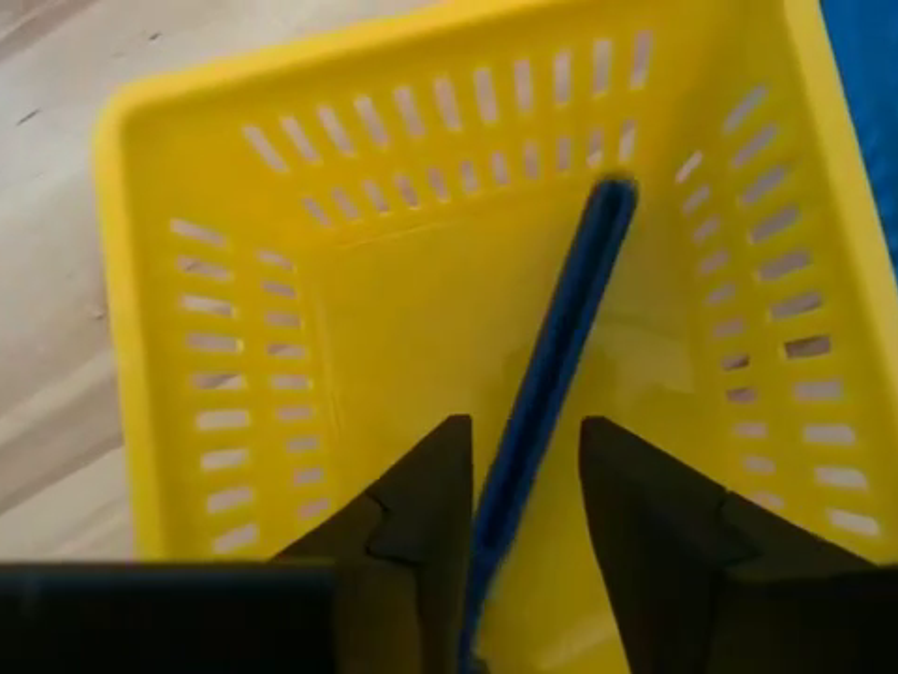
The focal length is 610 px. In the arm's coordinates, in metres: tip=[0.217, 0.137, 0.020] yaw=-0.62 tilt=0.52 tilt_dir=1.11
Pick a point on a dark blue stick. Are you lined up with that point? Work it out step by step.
Dark blue stick: pixel (549, 375)
Going straight down, the gripper lands at: (531, 447)
Error right in the picture ≈ 0.004 m
Error up in the picture ≈ 0.015 m
Picture right, in the arm's axes = (cos(yaw), sin(yaw)) = (cos(-0.62), sin(-0.62)) = (0.814, -0.581)
Picture up, in the arm's axes = (-sin(yaw), cos(yaw)) = (0.581, 0.814)
Move = error right × picture right + error up × picture up = 0.004 × (0.814, -0.581) + 0.015 × (0.581, 0.814) = (0.012, 0.010) m
Goal = tip + move = (0.217, 0.137) + (0.012, 0.010) = (0.229, 0.147) m
Distance to move = √(0.012² + 0.010²) = 0.016 m
Lined up (within 0.02 m)? 0.016 < 0.02, so yes
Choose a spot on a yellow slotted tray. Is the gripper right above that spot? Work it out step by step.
Yellow slotted tray: pixel (227, 375)
Going straight down, the gripper lands at: (531, 447)
Error right in the picture ≈ -0.058 m
Error up in the picture ≈ 0.014 m
Picture right, in the arm's axes = (cos(yaw), sin(yaw)) = (cos(-0.62), sin(-0.62)) = (0.814, -0.581)
Picture up, in the arm's axes = (-sin(yaw), cos(yaw)) = (0.581, 0.814)
Move = error right × picture right + error up × picture up = -0.058 × (0.814, -0.581) + 0.014 × (0.581, 0.814) = (-0.039, 0.045) m
Goal = tip + move = (0.217, 0.137) + (-0.039, 0.045) = (0.178, 0.182) m
Distance to move = √((-0.039)² + 0.045²) = 0.060 m
Lined up (within 0.02 m)? 0.060 ≥ 0.02, so no
